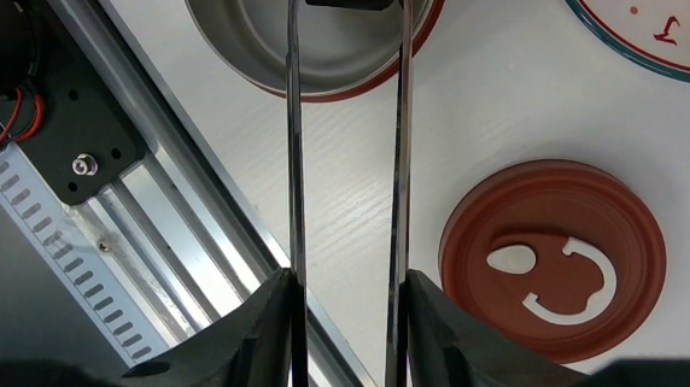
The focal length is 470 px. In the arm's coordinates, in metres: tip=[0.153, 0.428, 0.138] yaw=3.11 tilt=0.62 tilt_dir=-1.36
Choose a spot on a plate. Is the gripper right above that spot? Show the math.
Plate: at (637, 1)
Where the gripper would land: (390, 193)
Offset right in the picture ≈ 0.113 m
Offset up in the picture ≈ 0.095 m
Picture right, in the arm's axes = (cos(yaw), sin(yaw)) = (cos(3.11), sin(3.11)) = (-1.000, 0.032)
Picture up, in the arm's axes = (-sin(yaw), cos(yaw)) = (-0.032, -1.000)
Move = offset right × picture right + offset up × picture up = 0.113 × (-1.000, 0.032) + 0.095 × (-0.032, -1.000) = (-0.116, -0.091) m
New position = tip + move = (0.153, 0.428) + (-0.116, -0.091) = (0.037, 0.337) m
Length of the move = √((-0.116)² + (-0.091)²) = 0.147 m
Lined up (within 0.02 m)? 0.147 ≥ 0.02, so no
